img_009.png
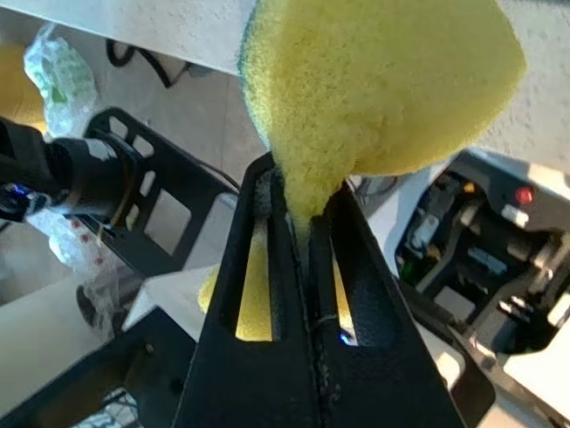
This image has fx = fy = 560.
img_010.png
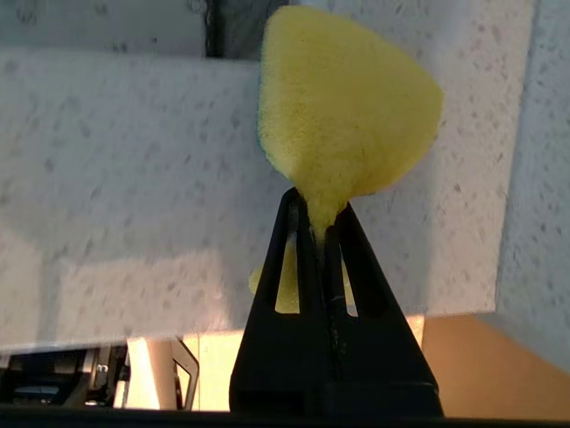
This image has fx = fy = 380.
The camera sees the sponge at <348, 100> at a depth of 12 centimetres.
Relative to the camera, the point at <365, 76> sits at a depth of 12 centimetres.
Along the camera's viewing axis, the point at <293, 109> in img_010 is 12 centimetres out.
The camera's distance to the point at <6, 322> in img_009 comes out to 184 centimetres.
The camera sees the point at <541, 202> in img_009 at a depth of 100 centimetres.
